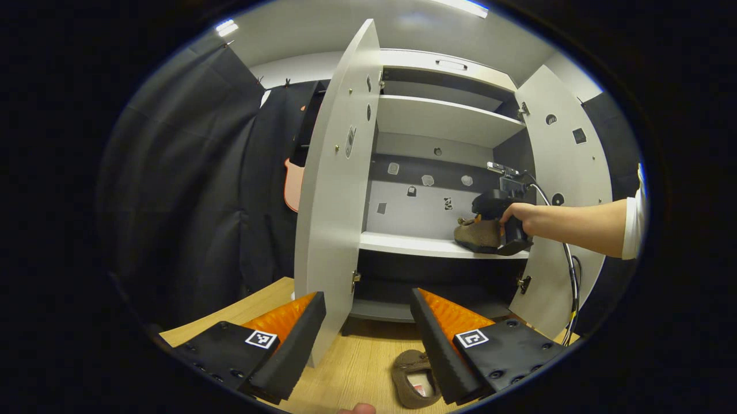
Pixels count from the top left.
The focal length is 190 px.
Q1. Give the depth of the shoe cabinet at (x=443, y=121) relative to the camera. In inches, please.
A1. 20.5 inches

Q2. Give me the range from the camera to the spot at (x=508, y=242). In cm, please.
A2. 26.8 centimetres

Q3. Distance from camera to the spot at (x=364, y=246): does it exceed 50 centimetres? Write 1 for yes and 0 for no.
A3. 0

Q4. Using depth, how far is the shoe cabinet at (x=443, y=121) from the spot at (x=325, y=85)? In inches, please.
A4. 33.2 inches

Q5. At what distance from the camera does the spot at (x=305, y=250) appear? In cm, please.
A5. 15.5 centimetres

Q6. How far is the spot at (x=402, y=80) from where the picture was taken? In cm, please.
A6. 50.6 centimetres

